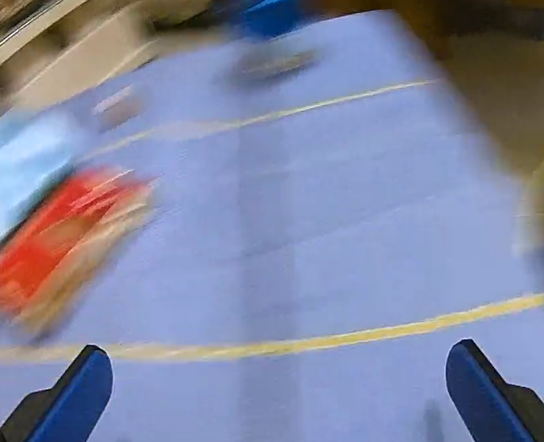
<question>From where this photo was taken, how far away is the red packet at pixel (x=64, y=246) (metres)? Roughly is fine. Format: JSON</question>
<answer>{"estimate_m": 0.19}</answer>
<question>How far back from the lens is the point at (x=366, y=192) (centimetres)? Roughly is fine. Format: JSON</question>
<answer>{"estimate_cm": 19}</answer>
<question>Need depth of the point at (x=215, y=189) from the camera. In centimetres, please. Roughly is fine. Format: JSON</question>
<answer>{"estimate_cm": 22}</answer>
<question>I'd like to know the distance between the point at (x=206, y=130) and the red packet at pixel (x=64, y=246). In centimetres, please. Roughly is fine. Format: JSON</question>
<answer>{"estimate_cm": 12}</answer>
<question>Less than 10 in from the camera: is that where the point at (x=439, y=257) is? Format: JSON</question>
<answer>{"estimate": true}</answer>
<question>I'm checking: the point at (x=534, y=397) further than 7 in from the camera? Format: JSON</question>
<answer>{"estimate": false}</answer>
